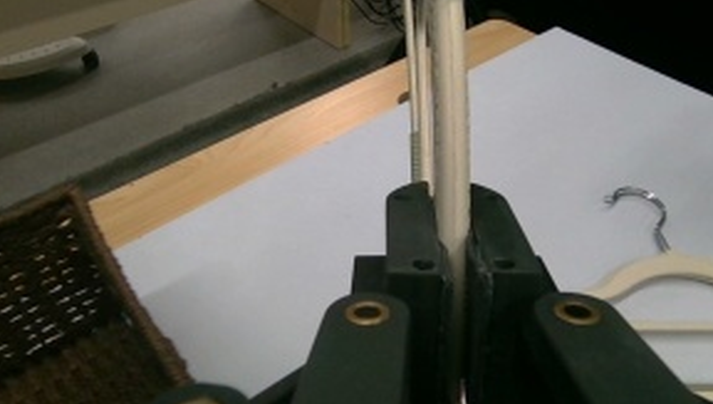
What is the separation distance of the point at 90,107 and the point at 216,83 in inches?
14.93

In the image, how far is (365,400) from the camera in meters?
0.06

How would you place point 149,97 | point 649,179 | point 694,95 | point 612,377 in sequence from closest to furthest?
point 612,377 < point 649,179 < point 694,95 < point 149,97

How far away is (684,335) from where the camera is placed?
38.2cm

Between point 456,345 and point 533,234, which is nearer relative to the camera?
point 456,345

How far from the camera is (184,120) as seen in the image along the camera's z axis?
1608 millimetres

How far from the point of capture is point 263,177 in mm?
517

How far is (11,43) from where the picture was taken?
1284 millimetres

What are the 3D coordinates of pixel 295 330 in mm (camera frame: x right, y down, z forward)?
(-44, 94, 398)

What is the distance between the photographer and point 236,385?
0.37m

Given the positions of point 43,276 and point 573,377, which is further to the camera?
point 43,276

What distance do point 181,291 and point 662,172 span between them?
1.490 ft

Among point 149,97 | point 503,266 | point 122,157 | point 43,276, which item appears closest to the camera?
point 503,266

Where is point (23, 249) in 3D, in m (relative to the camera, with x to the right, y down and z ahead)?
(-0.202, 0.029, 0.338)

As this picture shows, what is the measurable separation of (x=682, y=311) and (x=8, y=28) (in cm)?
144.1

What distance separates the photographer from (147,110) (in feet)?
5.40

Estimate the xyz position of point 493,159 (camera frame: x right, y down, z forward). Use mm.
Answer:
(138, -42, 530)

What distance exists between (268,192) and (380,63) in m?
1.41

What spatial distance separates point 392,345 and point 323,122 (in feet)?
1.82

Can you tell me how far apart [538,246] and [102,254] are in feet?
1.07

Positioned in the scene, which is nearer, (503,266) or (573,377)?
(573,377)

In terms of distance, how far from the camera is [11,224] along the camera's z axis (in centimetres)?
32.6

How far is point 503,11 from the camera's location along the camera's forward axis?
146.6cm
